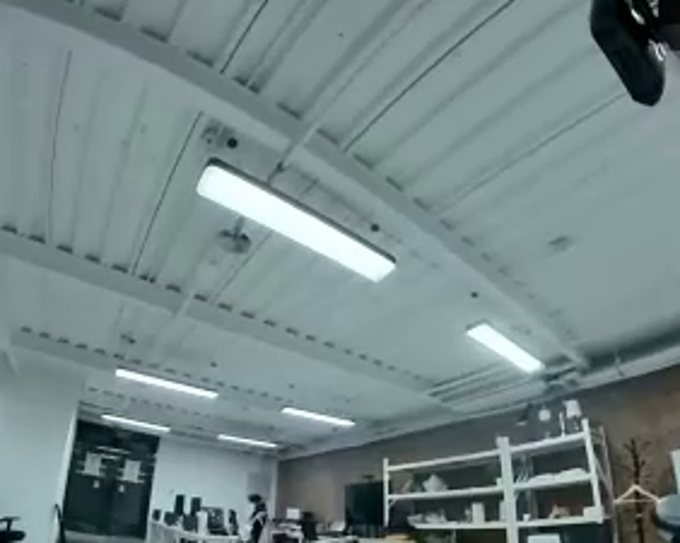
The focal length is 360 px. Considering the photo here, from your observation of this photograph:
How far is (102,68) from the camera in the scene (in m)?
1.517

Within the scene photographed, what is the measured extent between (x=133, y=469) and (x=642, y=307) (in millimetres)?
6659

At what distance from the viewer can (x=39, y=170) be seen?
6.301ft

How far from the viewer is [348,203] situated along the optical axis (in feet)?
7.348

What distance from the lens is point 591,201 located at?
207.9 cm

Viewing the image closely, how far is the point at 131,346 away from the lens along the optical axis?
3.778 m

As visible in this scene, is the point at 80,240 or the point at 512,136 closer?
the point at 512,136

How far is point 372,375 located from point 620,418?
2.861 m

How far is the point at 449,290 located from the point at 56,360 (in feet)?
14.876

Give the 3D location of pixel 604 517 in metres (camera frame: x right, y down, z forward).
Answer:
(2.523, 2.155, 2.383)

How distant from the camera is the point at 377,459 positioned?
498.8cm

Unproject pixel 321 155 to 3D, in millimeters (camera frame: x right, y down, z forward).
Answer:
(-86, -559, 1769)

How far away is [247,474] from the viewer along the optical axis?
4.711 metres

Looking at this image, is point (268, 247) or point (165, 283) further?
point (165, 283)

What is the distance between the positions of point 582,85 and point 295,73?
4.382 ft

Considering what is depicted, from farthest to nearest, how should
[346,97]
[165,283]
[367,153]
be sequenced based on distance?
1. [165,283]
2. [367,153]
3. [346,97]

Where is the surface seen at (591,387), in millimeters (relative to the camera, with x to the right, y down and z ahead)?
(2955, 1212, 3538)

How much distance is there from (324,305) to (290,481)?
4.137 meters

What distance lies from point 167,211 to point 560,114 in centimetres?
230.9

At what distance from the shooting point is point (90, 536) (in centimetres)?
355.0

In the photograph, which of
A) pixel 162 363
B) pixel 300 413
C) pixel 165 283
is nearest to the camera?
pixel 165 283

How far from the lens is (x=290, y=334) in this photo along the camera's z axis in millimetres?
3483

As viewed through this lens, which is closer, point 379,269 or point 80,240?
point 379,269
